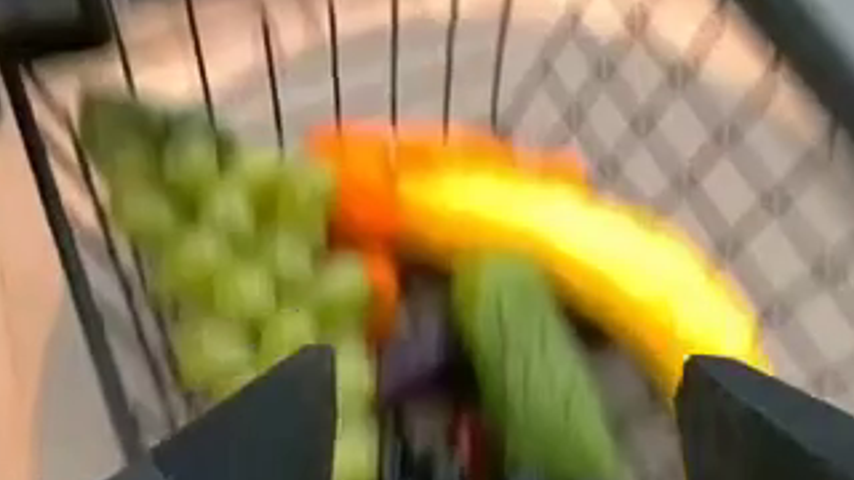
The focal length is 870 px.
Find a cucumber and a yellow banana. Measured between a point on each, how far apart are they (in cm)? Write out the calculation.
Cucumber: pixel (524, 358), depth ≈ 27.3 cm
Yellow banana: pixel (588, 252), depth ≈ 29.9 cm
Gap across the image ≈ 4.1 cm
Depth gap = 29.9 - 27.3 = 2.6 cm
Straight-line distance = sqrt(gap across the image^2 + depth gap^2) = sqrt(4.1^2 + 2.6^2) = 4.9 cm
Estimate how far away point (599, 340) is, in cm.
32.8
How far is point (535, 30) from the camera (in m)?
0.449
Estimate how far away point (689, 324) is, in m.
0.289
